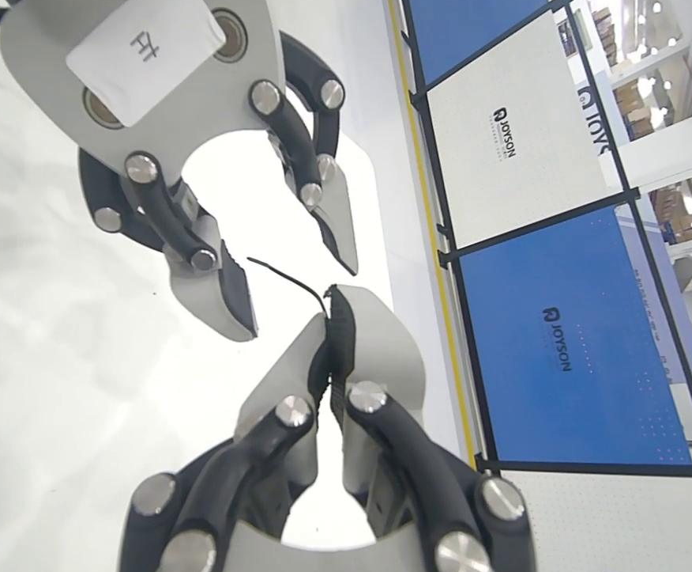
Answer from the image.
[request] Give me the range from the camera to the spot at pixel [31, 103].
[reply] approximately 0.8 feet
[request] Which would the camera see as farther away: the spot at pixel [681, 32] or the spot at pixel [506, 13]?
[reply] the spot at pixel [681, 32]
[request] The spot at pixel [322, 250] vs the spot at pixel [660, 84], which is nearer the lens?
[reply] the spot at pixel [322, 250]
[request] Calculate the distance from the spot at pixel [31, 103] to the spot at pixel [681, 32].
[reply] approximately 20.6 feet
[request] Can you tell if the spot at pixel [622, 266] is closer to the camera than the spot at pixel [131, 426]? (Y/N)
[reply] N
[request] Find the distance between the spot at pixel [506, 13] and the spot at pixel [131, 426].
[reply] approximately 10.6 feet
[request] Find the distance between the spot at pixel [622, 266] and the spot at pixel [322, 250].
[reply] approximately 6.9 feet
